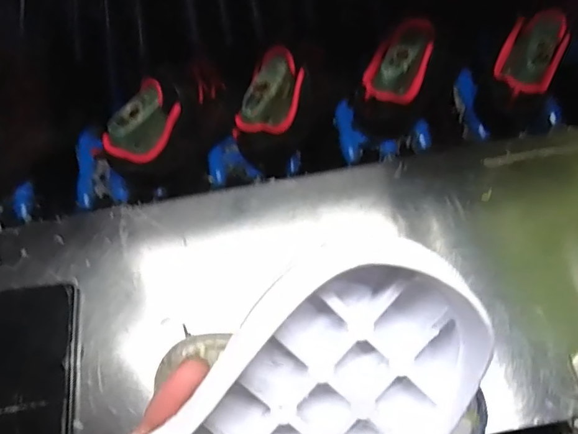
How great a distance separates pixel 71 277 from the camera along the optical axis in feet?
1.380

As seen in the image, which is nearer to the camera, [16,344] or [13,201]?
[16,344]

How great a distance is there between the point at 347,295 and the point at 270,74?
32.3 centimetres

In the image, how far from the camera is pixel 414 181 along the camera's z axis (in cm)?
43.8

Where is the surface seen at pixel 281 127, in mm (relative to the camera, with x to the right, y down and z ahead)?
(-7, -83, 441)

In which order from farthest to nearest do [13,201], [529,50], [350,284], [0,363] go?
[13,201]
[529,50]
[0,363]
[350,284]

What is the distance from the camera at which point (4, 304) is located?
39.7 cm

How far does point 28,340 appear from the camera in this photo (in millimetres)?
392

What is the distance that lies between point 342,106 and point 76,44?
0.327 m

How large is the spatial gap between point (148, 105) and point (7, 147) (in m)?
0.169

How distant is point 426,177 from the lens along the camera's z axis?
44.0cm

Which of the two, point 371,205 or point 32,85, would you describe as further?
point 32,85

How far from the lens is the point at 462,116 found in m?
0.515

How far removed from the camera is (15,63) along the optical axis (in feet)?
1.785

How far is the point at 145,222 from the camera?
439 millimetres

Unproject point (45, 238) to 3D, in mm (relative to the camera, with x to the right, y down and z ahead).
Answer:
(-224, 20, 435)

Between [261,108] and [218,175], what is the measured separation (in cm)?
10.0

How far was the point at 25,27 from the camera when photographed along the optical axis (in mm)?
573

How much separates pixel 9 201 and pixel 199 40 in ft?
0.916

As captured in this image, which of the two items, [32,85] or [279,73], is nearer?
[279,73]

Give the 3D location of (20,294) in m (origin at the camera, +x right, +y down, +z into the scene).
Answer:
(-0.227, 0.065, 0.398)

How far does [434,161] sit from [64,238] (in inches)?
13.86

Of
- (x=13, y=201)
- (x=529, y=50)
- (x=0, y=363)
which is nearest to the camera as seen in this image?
(x=0, y=363)
